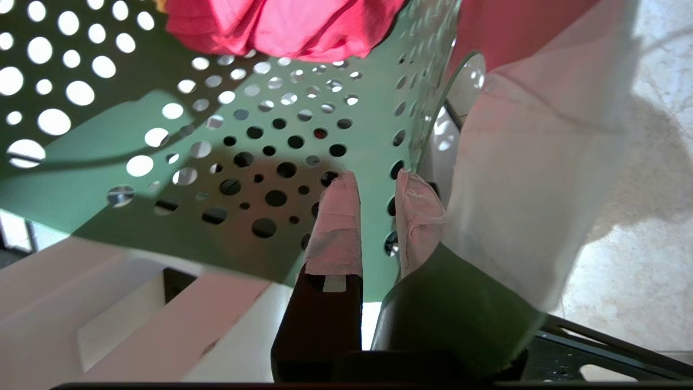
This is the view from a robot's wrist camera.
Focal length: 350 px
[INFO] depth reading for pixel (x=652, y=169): 56.7cm
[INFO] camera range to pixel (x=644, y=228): 60.0cm
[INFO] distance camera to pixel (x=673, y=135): 54.4cm
